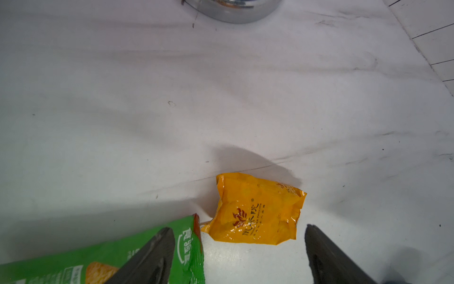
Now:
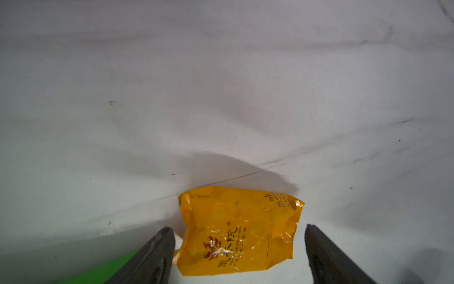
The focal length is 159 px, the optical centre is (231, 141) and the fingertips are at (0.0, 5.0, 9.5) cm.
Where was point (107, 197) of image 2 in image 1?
[157, 175]
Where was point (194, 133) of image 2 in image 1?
[225, 130]
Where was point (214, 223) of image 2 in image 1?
[242, 199]
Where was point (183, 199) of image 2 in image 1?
[220, 178]
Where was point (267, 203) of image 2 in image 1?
[279, 188]
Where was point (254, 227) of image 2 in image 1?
[270, 205]
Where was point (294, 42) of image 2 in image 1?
[303, 66]
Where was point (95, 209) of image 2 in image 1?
[147, 184]
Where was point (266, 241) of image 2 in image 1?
[277, 220]
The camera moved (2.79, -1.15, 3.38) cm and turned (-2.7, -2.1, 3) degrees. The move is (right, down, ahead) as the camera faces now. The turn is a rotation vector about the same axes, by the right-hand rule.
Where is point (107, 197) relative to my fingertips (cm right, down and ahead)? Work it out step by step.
Match in image 1: (157, 175)
Lens distortion: small
Corrected for the turn = (157, 175) rotated by (2.7, 2.1, -3) degrees = (166, 170)
Disparity in x = 166 - 107 = 59 px
Pixels from centre = 166 - 231 = -65 px
Depth = (focal length * move right - pixels from centre * move ahead) / disparity = (159 * 2.79 - (-65) * 3.38) / 59 = (443.61 - (-219.7)) / 59 = 663.31 / 59 = 11.2 cm
Right of the camera ≈ -8.7 cm
Down from the camera ≈ 3.7 cm
From the fingertips = (right, down, depth) - fingertips = (-8.7, 3.7, 11.2) - (0.0, 5.0, 9.5) = (-8.7, -1.3, 1.7) cm
If I closed now, would that point be between the fingertips? no
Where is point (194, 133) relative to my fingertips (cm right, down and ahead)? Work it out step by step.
Match in image 1: (225, 130)
Lens distortion: small
Corrected for the turn = (225, 130) rotated by (2.7, 2.1, -3) degrees = (230, 123)
Disparity in x = 230 - 194 = 36 px
Pixels from centre = 230 - 231 = -1 px
Depth = (focal length * move right - pixels from centre * move ahead) / disparity = (159 * 2.79 - (-1) * 3.38) / 36 = (443.61 - (-3.38)) / 36 = 446.99 / 36 = 12.4 cm
Right of the camera = (x - centre x) * depth / focal length = (194 - 231) * 12.4 / 159 = -2.9 cm
Down from the camera = (y - centre y) * depth / focal length = (133 - 141) * 12.4 / 159 = -0.6 cm
From the fingertips = (right, down, depth) - fingertips = (-2.9, -0.6, 12.4) - (0.0, 5.0, 9.5) = (-2.9, -5.6, 2.9) cm
If I closed now, would that point be between the fingertips? no
